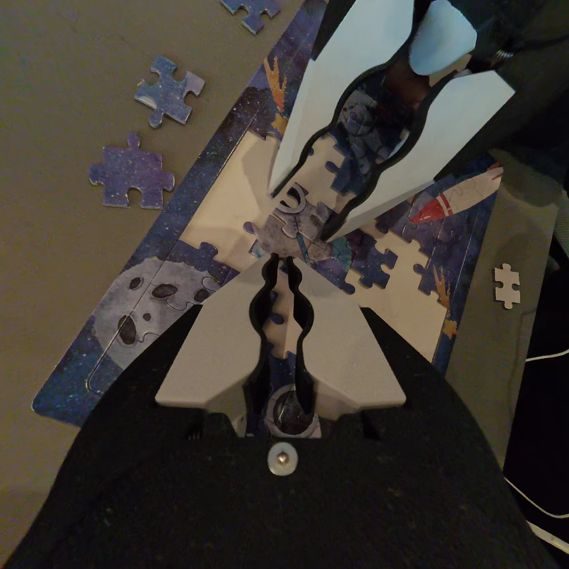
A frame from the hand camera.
Question: How much farther from the camera is the spot at pixel [550, 291] than the spot at pixel [370, 288], in m? No need to be exact.
Answer: Roughly 0.07 m

Question: how far is the spot at pixel [132, 176] from the spot at pixel [227, 62] in real life
(in m) No need to be exact.
Answer: Roughly 0.09 m

Question: camera distance: the spot at pixel [129, 367] less than the spot at pixel [440, 272]? Return a boolean.
Answer: True

